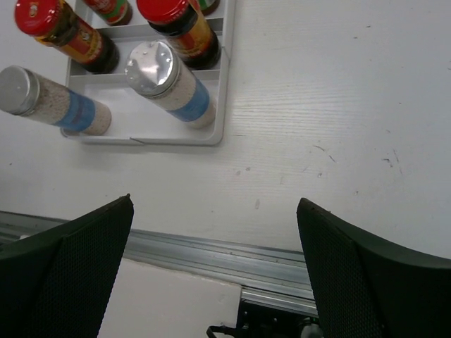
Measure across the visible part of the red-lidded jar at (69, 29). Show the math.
Actual size ~ 5.4 cm
Edge pixels: (57, 49), (78, 16)
Size in the image = sqrt((78 - 57)**2 + (49 - 16)**2) = 39 px
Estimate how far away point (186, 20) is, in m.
0.315
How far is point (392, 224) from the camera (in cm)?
34.4
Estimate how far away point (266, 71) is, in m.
0.407
